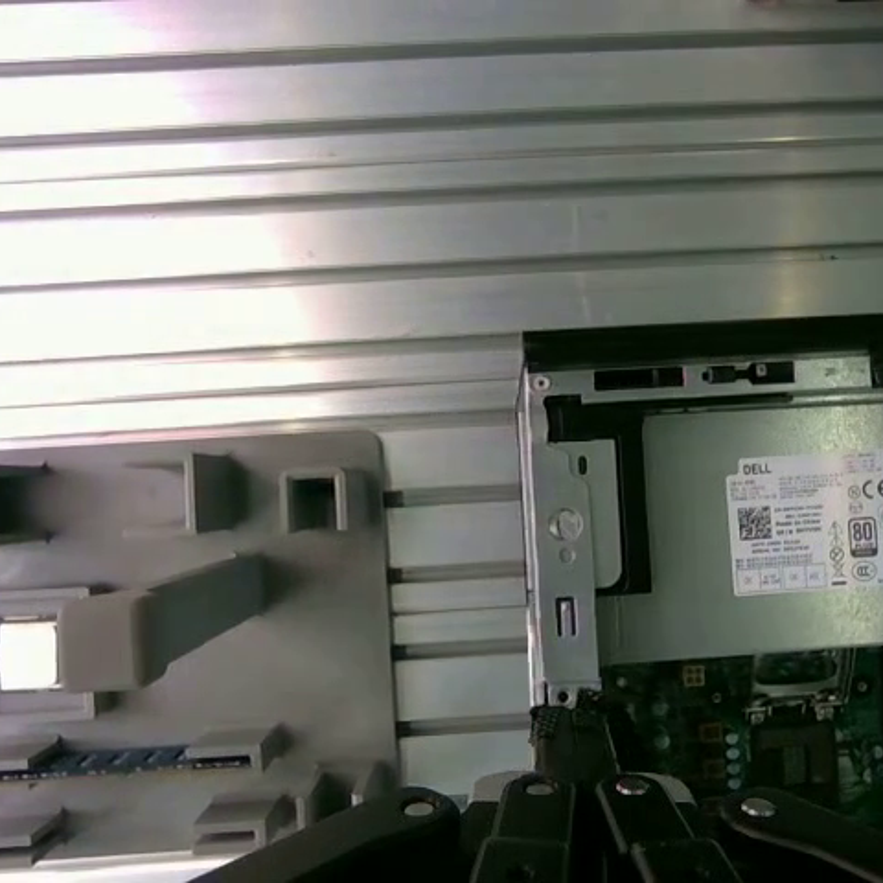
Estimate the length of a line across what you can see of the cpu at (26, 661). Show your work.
Physical size ≈ 3.3 cm
Endpoints: (25, 620), (28, 688)
Size in pixels = sqrt((28 - 25)^2 + (688 - 620)^2) = 68 px
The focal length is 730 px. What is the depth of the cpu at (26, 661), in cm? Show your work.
Depth = focal length * physical size / size in pixels = 730 * 3.3 / 68 = 35.4 cm
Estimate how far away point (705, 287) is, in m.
0.390
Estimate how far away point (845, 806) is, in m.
0.366
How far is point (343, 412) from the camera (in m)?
0.383
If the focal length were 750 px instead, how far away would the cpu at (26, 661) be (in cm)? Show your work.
Depth = focal length * physical size / size in pixels = 750 * 3.3 / 68 = 36.4 cm
